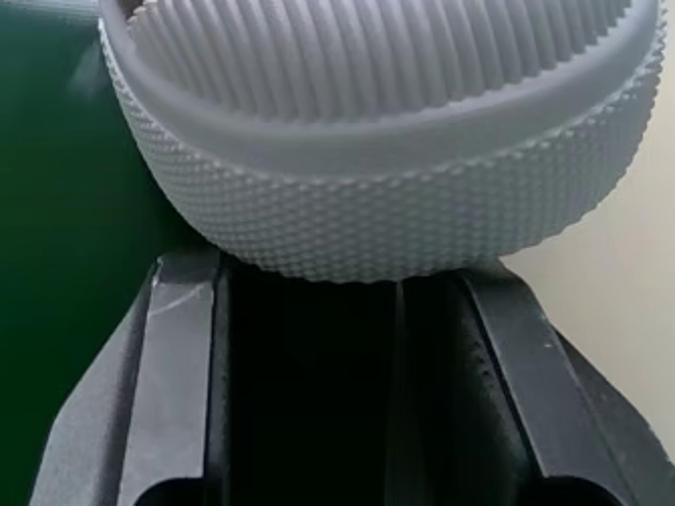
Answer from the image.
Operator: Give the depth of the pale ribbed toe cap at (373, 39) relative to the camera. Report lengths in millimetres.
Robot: The depth is 62mm.
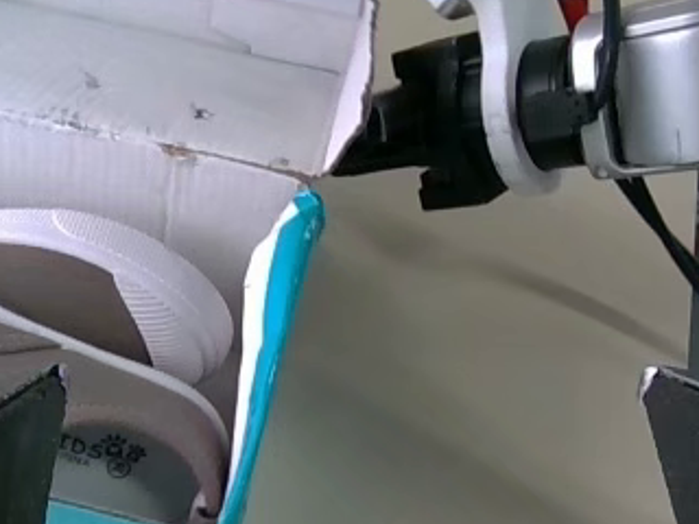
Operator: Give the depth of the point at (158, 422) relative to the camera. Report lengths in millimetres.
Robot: The depth is 215mm.
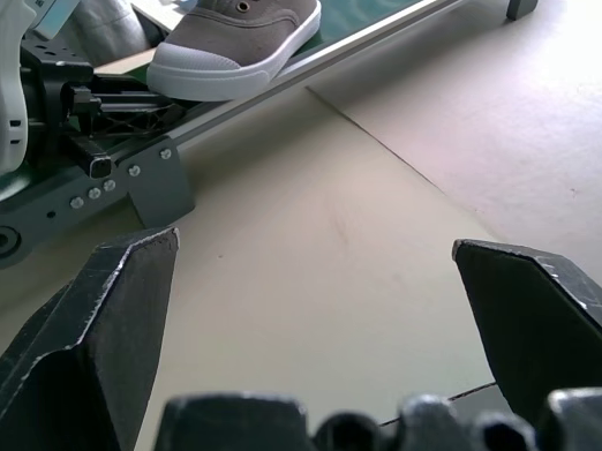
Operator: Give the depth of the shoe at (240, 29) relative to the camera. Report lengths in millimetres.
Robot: The depth is 281mm.
